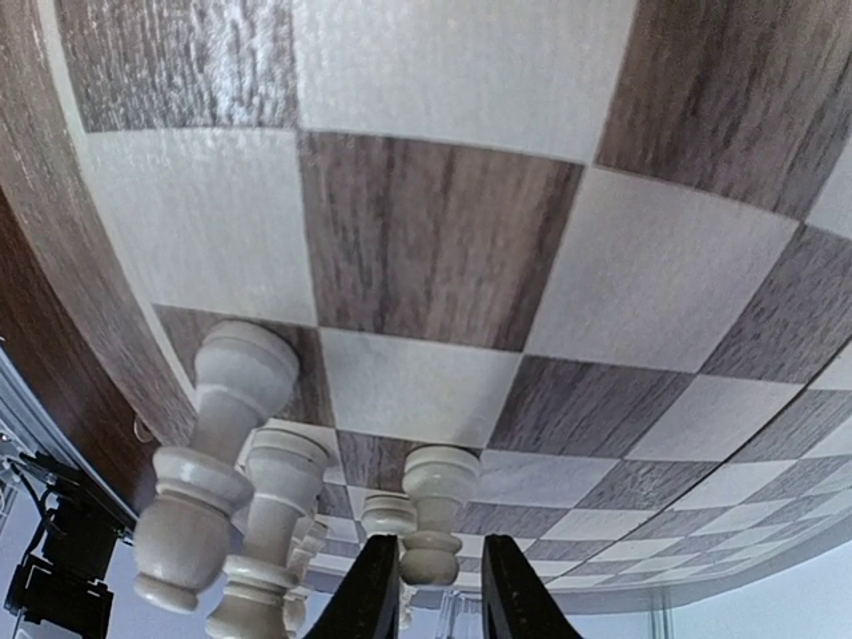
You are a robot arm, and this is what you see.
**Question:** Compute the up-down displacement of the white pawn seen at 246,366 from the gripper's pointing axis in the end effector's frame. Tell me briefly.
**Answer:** A correction of 6 centimetres up.

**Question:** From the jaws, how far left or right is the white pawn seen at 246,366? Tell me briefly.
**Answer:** 3 centimetres left or so.

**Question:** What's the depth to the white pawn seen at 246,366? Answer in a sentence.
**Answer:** It's roughly 6 centimetres from the lens.

